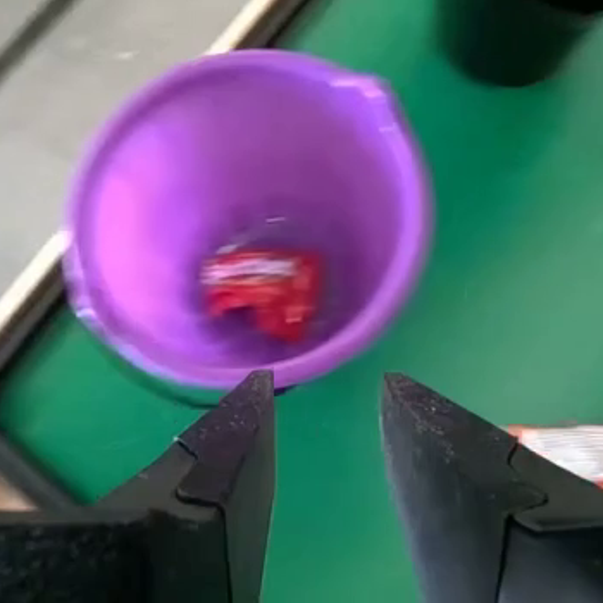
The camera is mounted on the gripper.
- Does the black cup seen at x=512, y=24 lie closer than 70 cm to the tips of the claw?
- yes
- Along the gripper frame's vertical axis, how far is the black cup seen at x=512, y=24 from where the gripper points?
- up 9.7 cm
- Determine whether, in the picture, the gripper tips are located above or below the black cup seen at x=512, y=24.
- below
